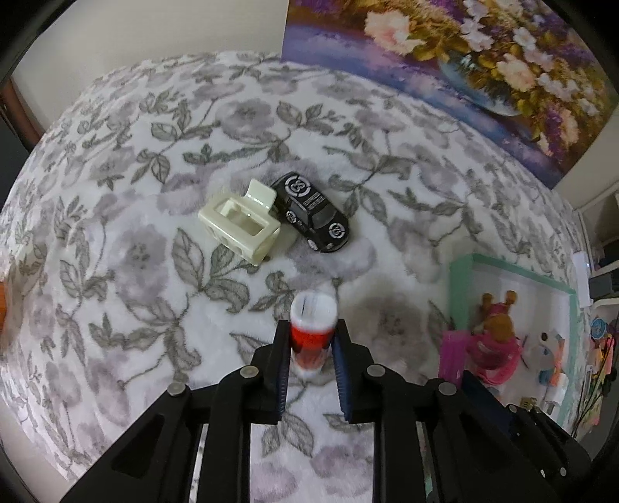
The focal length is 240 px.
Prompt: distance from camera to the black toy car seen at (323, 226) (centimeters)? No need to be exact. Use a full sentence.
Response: Seen from the camera, the black toy car seen at (323, 226) lies at a depth of 17 centimeters.

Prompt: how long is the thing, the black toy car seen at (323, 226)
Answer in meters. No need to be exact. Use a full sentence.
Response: The estimated length of the black toy car seen at (323, 226) is 0.07 meters.

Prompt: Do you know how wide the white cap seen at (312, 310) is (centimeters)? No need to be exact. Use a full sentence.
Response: The width across the white cap seen at (312, 310) works out to 2 centimeters.

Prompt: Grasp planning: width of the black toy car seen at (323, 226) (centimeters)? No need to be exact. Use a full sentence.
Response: Edge to edge, the black toy car seen at (323, 226) spans 3 centimeters.

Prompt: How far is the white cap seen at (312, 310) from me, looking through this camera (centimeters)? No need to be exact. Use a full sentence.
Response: The distance from the camera to the white cap seen at (312, 310) is 10 centimeters.

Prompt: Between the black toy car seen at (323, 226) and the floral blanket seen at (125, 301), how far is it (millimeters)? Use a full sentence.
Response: Measured point to point, the floral blanket seen at (125, 301) and the black toy car seen at (323, 226) are 172 millimeters apart.

